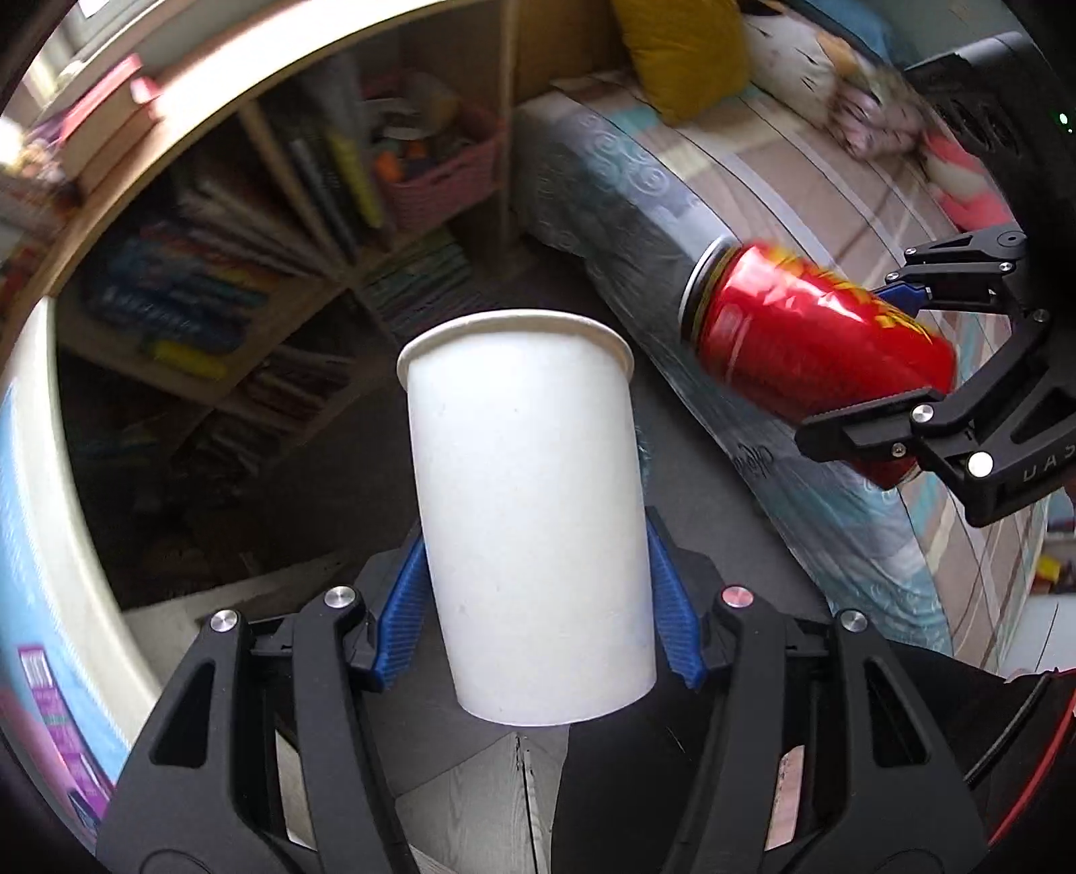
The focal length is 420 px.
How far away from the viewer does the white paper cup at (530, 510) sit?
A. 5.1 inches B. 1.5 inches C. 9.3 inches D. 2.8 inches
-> D
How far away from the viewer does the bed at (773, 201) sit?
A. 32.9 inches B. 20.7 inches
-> B
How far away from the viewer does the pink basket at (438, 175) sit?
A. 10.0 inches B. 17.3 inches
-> B
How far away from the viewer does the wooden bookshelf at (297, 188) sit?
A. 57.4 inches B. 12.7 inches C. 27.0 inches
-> B
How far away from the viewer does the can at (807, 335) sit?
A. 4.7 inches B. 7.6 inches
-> A
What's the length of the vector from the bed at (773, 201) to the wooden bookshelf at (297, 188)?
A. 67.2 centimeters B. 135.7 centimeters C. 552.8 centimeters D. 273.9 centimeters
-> A
